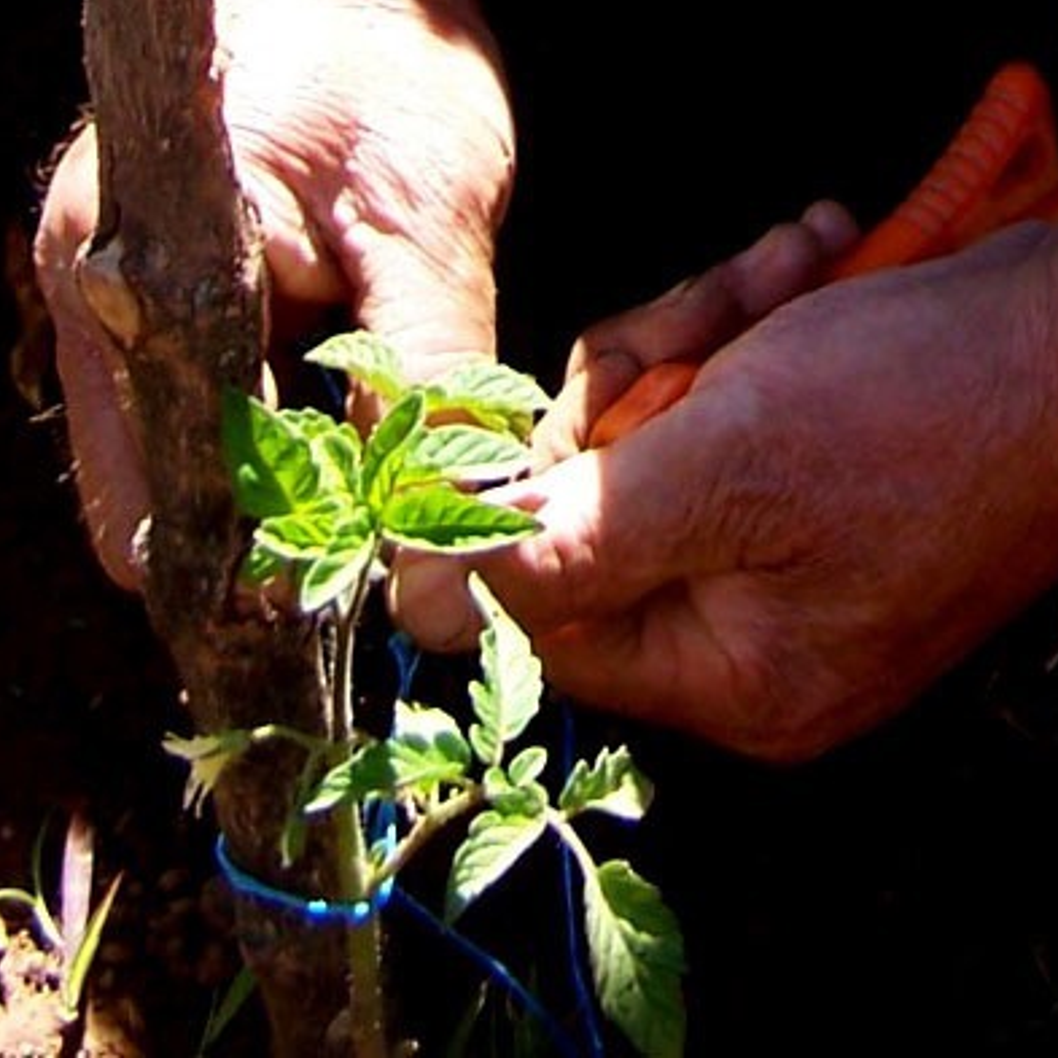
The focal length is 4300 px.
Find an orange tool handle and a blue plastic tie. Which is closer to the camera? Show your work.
Orange tool handle: at (932, 211), depth ≈ 106.3 cm
Blue plastic tie: at (300, 903), depth ≈ 94.5 cm
Comparison: 94.5 < 106.3
Closer: blue plastic tie
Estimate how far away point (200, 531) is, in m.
0.877
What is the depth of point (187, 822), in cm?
112.3
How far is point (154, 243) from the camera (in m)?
0.835
